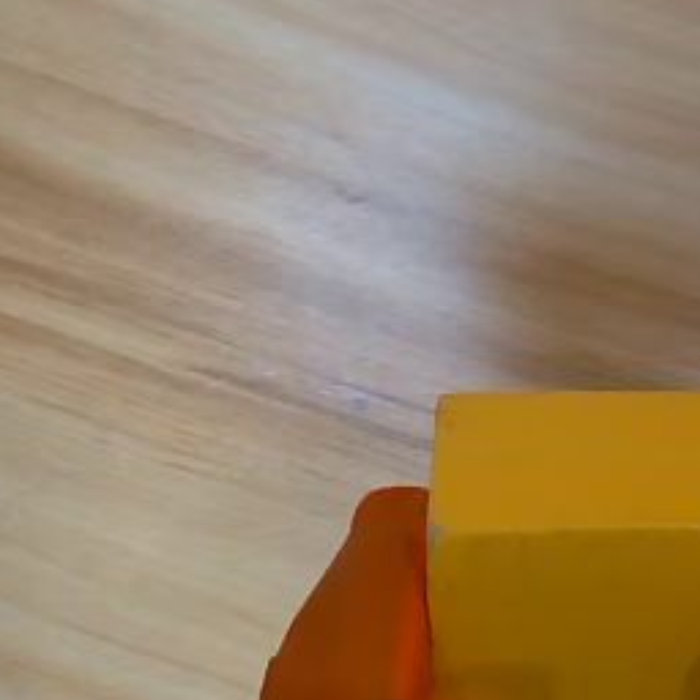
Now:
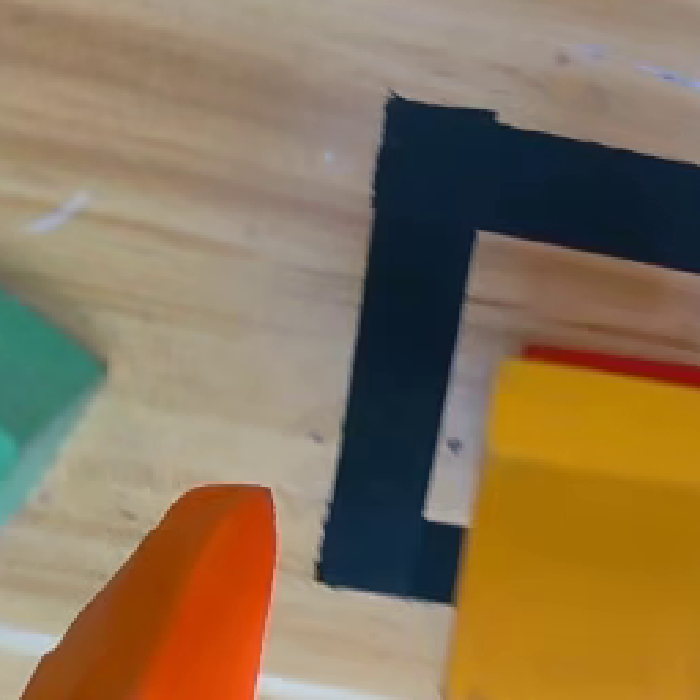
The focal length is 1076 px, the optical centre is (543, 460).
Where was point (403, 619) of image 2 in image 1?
out of view
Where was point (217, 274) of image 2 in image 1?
out of view
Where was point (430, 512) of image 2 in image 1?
out of view
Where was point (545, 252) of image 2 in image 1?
out of view
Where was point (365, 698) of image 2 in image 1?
out of view
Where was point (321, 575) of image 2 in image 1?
out of view
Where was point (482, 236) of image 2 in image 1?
out of view
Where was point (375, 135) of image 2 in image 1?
out of view
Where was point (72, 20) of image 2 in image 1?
out of view
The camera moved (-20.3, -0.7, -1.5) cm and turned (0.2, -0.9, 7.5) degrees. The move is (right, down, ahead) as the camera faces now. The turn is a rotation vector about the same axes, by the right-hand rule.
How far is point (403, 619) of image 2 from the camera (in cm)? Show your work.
Same point in image 1: out of view, so can't triangulate
Depth ≈ 23.9 cm
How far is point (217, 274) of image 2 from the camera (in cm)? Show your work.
Same point in image 1: out of view, so can't triangulate
Depth ≈ 20.8 cm
